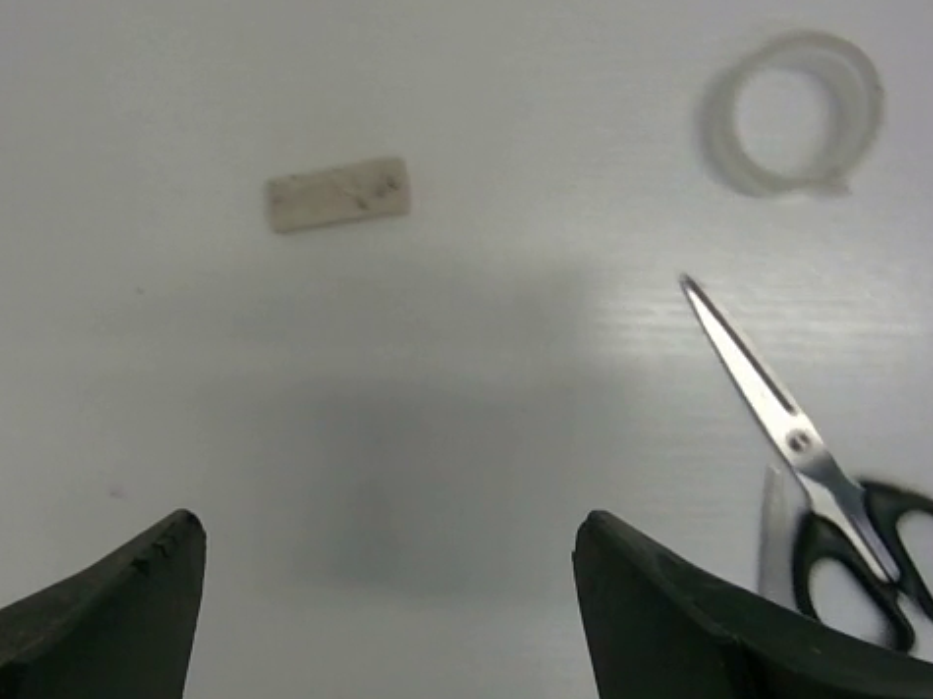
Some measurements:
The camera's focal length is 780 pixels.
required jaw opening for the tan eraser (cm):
2.2
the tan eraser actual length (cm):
5.7
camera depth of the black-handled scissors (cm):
27.4
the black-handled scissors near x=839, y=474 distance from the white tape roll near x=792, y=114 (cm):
12.7
